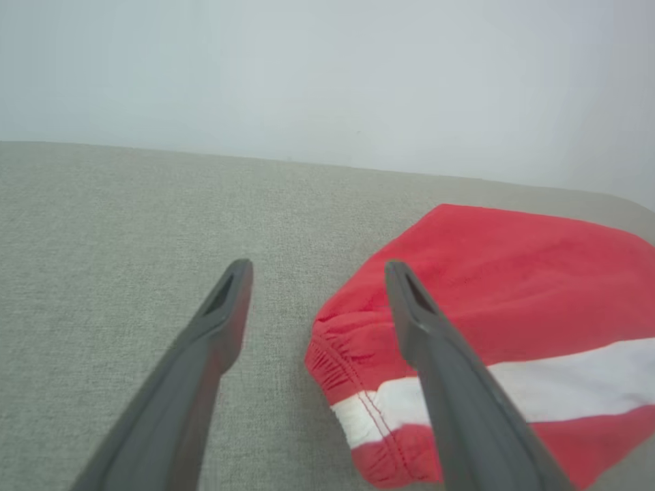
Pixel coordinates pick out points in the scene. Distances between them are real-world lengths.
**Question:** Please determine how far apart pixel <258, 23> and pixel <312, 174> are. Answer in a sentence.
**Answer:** A straight line from pixel <258, 23> to pixel <312, 174> would be 10.1 inches long.

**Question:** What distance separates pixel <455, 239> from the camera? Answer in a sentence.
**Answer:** The camera depth at pixel <455, 239> is 9.6 inches.

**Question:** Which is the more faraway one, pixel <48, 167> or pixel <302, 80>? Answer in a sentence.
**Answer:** Comparing pixel <48, 167> with pixel <302, 80>, the object at greater depth is pixel <302, 80>.

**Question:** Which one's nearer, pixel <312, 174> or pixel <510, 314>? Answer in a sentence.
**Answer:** Of the two, pixel <312, 174> and pixel <510, 314>, the one nearest the camera is pixel <510, 314>.

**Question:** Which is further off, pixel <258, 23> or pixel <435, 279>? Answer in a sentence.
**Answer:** Between pixel <258, 23> and pixel <435, 279>, the one lying at greater depth is pixel <258, 23>.

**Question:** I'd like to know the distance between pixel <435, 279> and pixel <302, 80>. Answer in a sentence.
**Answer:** In the real scene, pixel <435, 279> and pixel <302, 80> are separated by 16.7 inches, point to point.

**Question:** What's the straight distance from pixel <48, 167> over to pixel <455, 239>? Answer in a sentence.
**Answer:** The direct distance between pixel <48, 167> and pixel <455, 239> works out to 14.8 inches.

